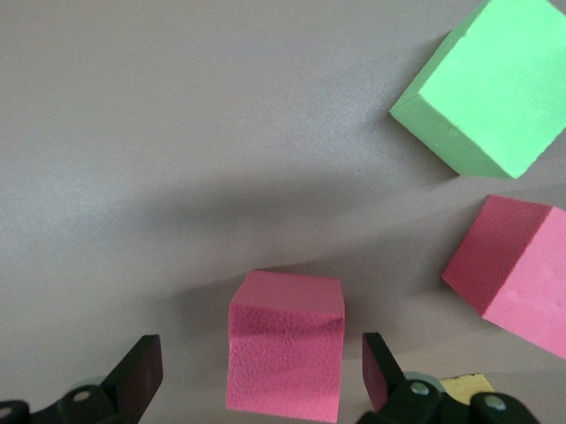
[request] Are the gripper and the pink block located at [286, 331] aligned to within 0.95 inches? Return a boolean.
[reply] True
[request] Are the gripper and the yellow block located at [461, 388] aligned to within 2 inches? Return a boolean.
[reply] False
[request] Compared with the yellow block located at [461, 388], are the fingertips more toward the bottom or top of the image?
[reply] Top
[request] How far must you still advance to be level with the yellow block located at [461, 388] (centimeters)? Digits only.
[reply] 4.3
